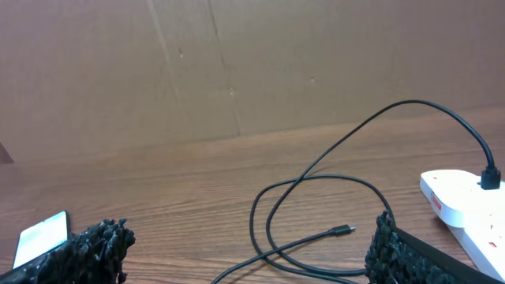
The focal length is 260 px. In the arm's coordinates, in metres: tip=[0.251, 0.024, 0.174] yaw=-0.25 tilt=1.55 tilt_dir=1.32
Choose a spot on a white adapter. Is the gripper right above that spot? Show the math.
White adapter: pixel (469, 207)
Where the gripper would land: below the picture
Gap right in the picture: about 0.191 m
Gap up in the picture: about 0.127 m
Picture right, in the arm's axes = (cos(yaw), sin(yaw)) = (cos(-0.25), sin(-0.25)) = (0.969, -0.247)
Picture up, in the arm's axes = (-sin(yaw), cos(yaw)) = (0.247, 0.969)
Move = gap right * picture right + gap up * picture up = 0.191 * (0.969, -0.247) + 0.127 * (0.247, 0.969) = (0.216, 0.076) m
Goal = tip + move = (0.251, 0.024) + (0.216, 0.076) = (0.467, 0.100) m
Distance to move = sqrt(0.216^2 + 0.076^2) = 0.229 m
Lined up (within 0.02 m)? 0.229 >= 0.02, so no
